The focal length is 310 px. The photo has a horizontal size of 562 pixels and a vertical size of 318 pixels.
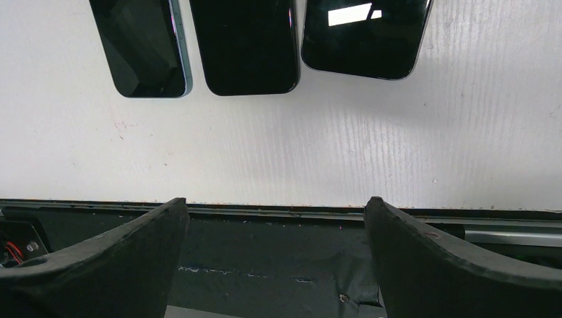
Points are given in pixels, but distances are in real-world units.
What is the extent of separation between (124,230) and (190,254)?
24.2 cm

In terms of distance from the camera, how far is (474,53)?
0.596 feet

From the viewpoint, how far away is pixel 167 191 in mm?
302

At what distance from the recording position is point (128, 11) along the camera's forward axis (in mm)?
230

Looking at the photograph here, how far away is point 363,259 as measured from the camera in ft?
0.87

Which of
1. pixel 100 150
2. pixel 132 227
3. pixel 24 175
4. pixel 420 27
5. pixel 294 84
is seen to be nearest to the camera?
pixel 132 227

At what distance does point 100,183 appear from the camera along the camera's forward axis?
1.068 feet

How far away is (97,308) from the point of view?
0.07 meters

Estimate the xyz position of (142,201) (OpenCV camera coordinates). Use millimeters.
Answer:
(-142, 44, 318)

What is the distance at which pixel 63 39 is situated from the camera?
0.866ft

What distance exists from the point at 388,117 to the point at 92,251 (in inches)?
7.31

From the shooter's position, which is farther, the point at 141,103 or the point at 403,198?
the point at 141,103

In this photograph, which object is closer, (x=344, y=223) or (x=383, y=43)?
(x=383, y=43)

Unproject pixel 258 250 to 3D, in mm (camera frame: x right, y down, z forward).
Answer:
(-22, 88, 297)

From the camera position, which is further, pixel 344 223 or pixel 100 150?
pixel 100 150

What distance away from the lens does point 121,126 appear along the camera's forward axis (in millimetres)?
284

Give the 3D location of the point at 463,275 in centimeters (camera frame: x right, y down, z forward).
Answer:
(4.1, 2.6, 7.0)

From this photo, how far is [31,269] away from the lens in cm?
7.2

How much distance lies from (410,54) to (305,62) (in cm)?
6.5

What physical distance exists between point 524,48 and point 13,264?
24.73 inches

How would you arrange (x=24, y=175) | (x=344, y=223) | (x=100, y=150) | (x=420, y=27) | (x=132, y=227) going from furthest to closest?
1. (x=24, y=175)
2. (x=100, y=150)
3. (x=344, y=223)
4. (x=420, y=27)
5. (x=132, y=227)

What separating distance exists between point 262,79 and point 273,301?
0.23 metres

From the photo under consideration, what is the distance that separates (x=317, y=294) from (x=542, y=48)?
0.25 metres
